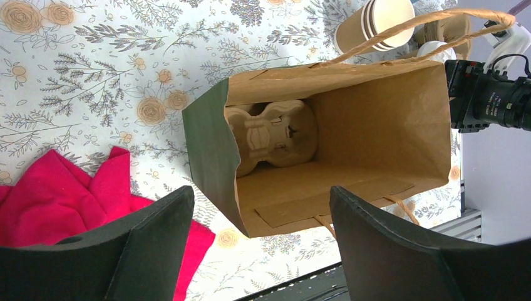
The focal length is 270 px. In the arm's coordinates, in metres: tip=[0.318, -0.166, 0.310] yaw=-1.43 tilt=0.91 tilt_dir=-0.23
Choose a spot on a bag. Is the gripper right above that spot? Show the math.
Bag: at (377, 103)
Where the gripper would land: (227, 173)
Offset right in the picture ≈ 0.192 m
Offset up in the picture ≈ 0.071 m
Picture right, in the arm's axes = (cos(yaw), sin(yaw)) = (cos(-1.43), sin(-1.43)) = (0.140, -0.990)
Picture up, in the arm's axes = (-sin(yaw), cos(yaw)) = (0.990, 0.140)
Move = offset right × picture right + offset up × picture up = 0.192 × (0.140, -0.990) + 0.071 × (0.990, 0.140) = (0.097, -0.180) m
Target = tip + move = (0.318, -0.166) + (0.097, -0.180) = (0.415, -0.346) m
Length of the move = √(0.097² + (-0.180)²) = 0.204 m
Lined up (within 0.02 m)? 0.204 ≥ 0.02, so no
